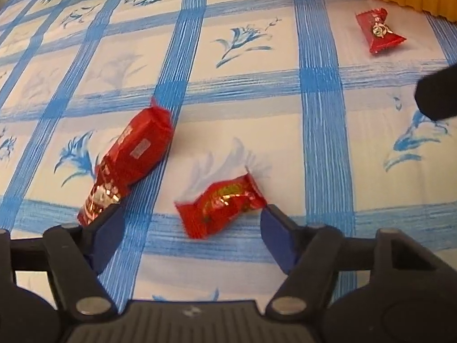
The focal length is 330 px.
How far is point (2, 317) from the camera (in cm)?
5.0
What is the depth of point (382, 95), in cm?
19.1
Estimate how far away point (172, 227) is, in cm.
18.6
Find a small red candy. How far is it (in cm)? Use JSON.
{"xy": [221, 205], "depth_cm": 16.6}
